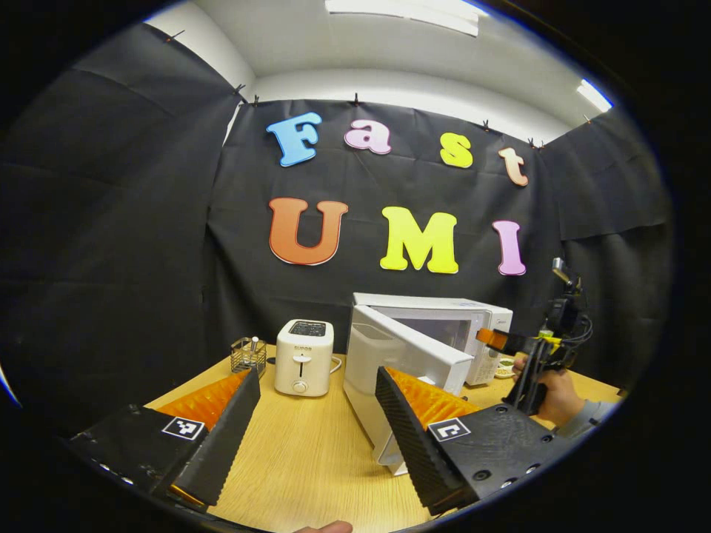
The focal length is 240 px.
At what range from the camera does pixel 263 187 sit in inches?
35.73

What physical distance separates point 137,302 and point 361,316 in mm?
698

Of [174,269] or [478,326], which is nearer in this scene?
[478,326]

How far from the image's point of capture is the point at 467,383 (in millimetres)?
536

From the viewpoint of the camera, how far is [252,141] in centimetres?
90.7

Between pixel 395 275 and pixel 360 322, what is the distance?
0.527 metres

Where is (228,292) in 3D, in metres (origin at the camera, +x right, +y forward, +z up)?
(-0.509, 0.850, -0.117)

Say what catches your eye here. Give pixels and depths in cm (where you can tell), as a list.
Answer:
- white toaster (304, 357): 43.5 cm
- wooden table (299, 459)
- small wire basket (247, 355)
- microwave (447, 314): 50.9 cm

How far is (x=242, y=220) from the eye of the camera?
873mm

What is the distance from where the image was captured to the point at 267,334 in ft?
2.828

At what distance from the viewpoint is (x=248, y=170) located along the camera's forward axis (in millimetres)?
891

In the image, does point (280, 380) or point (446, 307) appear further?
point (446, 307)

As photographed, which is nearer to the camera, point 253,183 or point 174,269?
point 174,269

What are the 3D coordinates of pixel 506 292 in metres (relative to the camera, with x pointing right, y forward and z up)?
(0.733, 0.963, -0.131)

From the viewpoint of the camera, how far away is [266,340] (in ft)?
2.818

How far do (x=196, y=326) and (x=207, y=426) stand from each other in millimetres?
901

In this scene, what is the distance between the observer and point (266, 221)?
0.895 m

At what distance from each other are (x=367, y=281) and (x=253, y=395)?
82.1 centimetres
